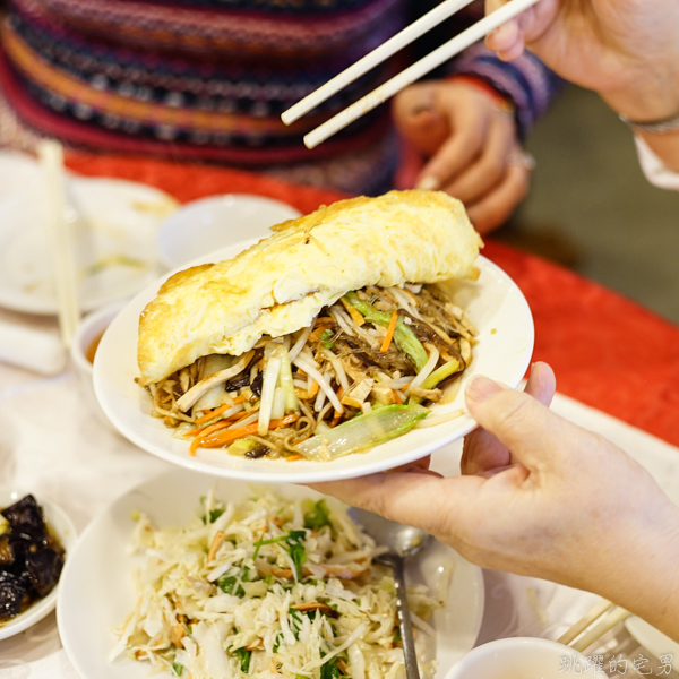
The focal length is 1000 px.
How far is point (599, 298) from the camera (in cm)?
71.9
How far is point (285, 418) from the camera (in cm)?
45.4
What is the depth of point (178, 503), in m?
0.54
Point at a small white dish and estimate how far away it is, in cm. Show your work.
Pixel: (488, 360)
Edges: (108, 414), (529, 357)
Apparent size = √((529 − 108)² + (414 − 357)²) = 425 px
Physical size ≈ 19.2 cm
Distance = focal length × physical size / apparent size = 1000 × 19.2 / 425 = 45.2 cm
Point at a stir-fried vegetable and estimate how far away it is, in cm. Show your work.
Pixel: (266, 595)
Edges: (137, 586), (436, 607)
Apparent size = √((436 − 137)² + (607 − 586)²) = 300 px
Physical size ≈ 14.7 cm
Distance = focal length × physical size / apparent size = 1000 × 14.7 / 300 = 49.0 cm
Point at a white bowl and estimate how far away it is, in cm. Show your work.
Pixel: (217, 225)
Edges: (157, 243), (293, 207)
Apparent size = √((293 − 157)² + (243 − 207)²) = 141 px
Physical size ≈ 10.7 cm
Distance = focal length × physical size / apparent size = 1000 × 10.7 / 141 = 75.9 cm
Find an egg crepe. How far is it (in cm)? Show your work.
Pixel: (304, 275)
Edges: (138, 343), (464, 214)
Apparent size = √((464 − 138)² + (343 − 214)²) = 351 px
Physical size ≈ 16.1 cm
Distance = focal length × physical size / apparent size = 1000 × 16.1 / 351 = 45.9 cm
